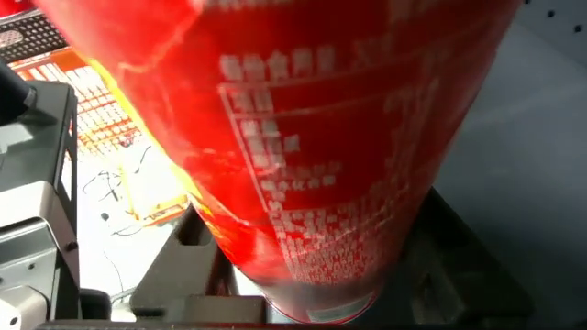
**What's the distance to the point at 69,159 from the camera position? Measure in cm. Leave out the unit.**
40.9

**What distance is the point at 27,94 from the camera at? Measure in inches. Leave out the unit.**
16.2

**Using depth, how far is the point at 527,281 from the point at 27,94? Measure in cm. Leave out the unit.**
57.3

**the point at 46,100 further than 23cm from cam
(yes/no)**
yes

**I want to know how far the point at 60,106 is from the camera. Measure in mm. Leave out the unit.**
437

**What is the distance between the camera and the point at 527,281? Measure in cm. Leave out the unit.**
14.9

